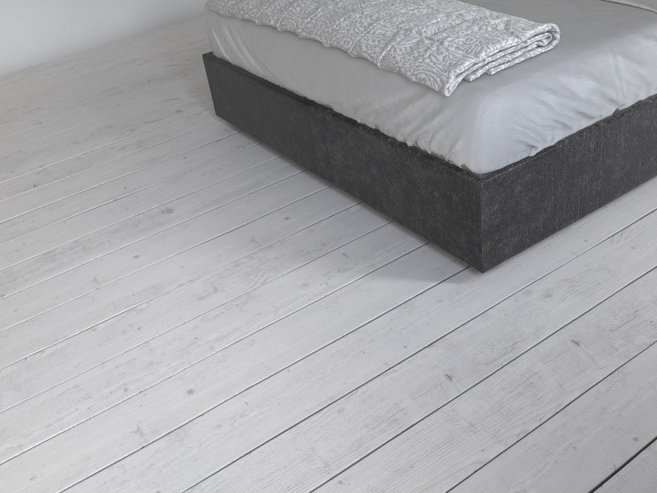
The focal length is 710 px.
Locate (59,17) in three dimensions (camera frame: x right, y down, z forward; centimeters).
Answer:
(-164, -139, 430)

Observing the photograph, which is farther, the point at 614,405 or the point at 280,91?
the point at 280,91

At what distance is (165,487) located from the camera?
4.97ft

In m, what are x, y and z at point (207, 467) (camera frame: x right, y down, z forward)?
(-0.26, 0.48, 1.54)

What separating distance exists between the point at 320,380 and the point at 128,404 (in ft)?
1.54

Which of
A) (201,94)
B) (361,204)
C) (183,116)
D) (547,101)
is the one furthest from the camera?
(201,94)

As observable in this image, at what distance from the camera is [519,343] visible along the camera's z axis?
5.69ft

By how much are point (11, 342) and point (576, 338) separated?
1513 millimetres

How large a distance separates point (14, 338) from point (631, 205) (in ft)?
6.10

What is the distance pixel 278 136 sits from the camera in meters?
2.65

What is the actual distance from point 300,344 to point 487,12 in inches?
41.9

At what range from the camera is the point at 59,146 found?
124 inches

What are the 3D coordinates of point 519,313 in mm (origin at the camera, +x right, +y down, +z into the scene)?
(488, 171, 1823)

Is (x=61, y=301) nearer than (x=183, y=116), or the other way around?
(x=61, y=301)

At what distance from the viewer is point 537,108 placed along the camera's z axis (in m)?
1.77

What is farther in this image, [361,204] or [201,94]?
[201,94]

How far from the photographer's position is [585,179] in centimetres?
201

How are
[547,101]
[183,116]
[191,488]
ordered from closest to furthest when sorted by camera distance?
[191,488], [547,101], [183,116]

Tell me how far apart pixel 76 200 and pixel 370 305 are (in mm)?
1354

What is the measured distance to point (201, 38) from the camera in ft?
14.0

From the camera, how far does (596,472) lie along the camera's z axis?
1403 millimetres

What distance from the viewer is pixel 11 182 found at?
2903 mm

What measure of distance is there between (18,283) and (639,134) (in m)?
1.95
